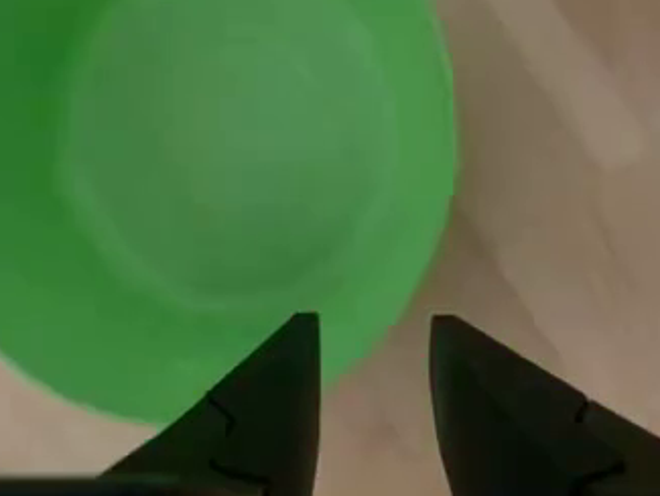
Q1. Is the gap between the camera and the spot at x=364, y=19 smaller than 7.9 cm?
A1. no

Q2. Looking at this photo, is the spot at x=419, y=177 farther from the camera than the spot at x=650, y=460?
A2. yes

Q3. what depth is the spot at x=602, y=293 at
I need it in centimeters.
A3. Close to 16.3 cm.

